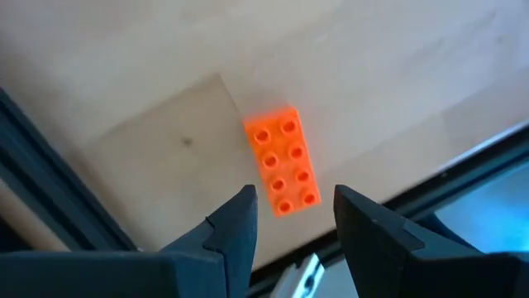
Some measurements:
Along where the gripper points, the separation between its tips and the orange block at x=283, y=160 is 6 centimetres.
